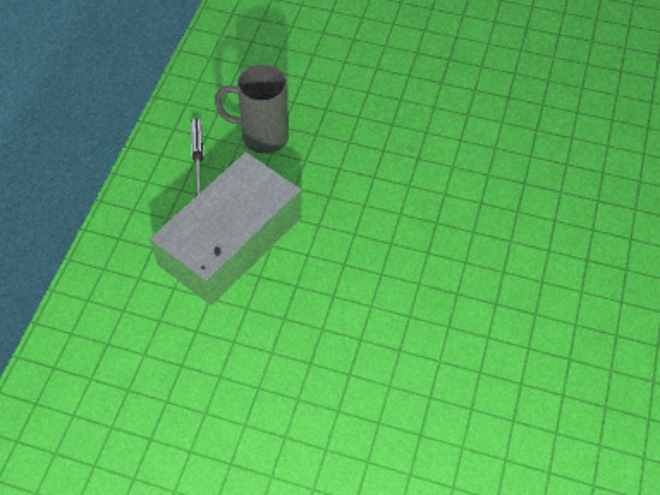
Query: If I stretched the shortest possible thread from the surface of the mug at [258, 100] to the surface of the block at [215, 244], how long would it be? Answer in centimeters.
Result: 5.3
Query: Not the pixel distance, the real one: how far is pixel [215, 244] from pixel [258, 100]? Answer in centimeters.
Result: 21.6
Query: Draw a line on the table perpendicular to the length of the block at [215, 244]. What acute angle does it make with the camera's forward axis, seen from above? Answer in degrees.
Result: 51
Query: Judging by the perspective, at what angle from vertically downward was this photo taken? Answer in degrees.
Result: 33
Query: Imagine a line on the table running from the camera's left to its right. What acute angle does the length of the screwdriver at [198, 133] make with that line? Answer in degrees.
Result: 84
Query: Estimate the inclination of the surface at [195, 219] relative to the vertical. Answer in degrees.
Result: 90
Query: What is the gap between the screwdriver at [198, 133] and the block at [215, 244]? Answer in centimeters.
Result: 2.1
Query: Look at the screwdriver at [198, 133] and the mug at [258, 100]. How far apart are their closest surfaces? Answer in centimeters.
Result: 3.7
